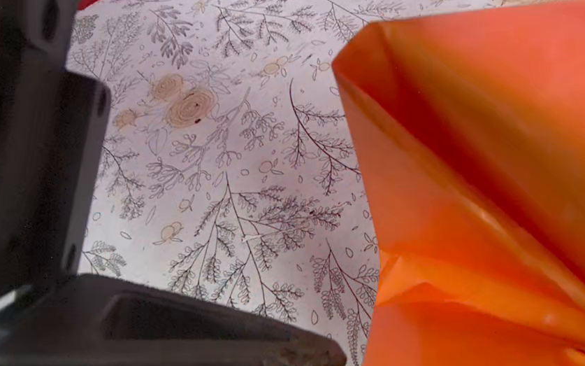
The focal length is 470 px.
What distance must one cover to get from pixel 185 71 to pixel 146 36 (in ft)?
0.275

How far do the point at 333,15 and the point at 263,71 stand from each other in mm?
72

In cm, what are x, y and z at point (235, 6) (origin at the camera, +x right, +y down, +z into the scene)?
(-4.7, -14.1, 44.5)

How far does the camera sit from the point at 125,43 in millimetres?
468

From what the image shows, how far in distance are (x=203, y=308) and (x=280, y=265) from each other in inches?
5.62

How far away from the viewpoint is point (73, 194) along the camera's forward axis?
0.376ft

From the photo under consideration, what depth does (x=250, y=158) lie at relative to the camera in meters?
0.311

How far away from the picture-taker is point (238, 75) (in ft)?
1.232

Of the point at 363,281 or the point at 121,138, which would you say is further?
the point at 121,138

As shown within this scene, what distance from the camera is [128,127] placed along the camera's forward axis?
379 millimetres

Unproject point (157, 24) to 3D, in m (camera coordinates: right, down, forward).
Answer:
(-0.120, -0.132, 0.472)

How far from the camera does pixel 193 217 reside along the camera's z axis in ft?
0.965

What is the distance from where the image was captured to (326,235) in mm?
252

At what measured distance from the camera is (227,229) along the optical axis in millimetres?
279

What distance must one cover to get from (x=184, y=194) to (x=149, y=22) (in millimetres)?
232

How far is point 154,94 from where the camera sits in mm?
396

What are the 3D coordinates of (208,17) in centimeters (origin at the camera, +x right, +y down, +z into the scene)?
(-7.0, -13.2, 44.8)

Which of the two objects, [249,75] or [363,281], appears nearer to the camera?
[363,281]

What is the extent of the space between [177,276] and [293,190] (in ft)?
0.263

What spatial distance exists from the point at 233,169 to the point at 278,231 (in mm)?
62
